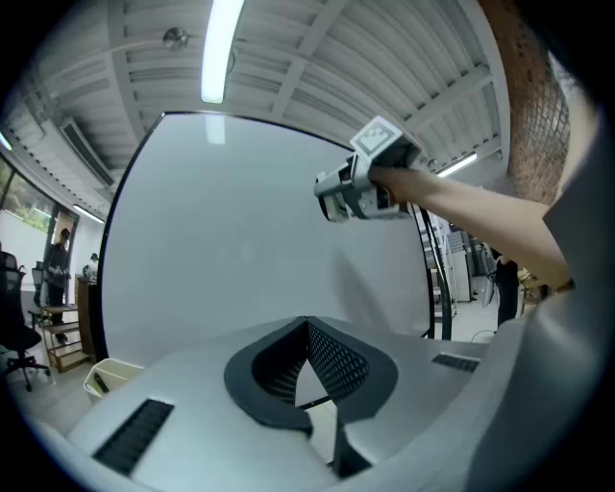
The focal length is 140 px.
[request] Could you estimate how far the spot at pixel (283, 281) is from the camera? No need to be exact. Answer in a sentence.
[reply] It's about 31 cm away.
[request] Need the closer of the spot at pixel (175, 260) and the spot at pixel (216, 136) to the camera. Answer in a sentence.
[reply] The spot at pixel (175, 260) is nearer.
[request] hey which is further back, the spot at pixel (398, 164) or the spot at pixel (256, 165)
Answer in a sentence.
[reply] The spot at pixel (256, 165) is further.
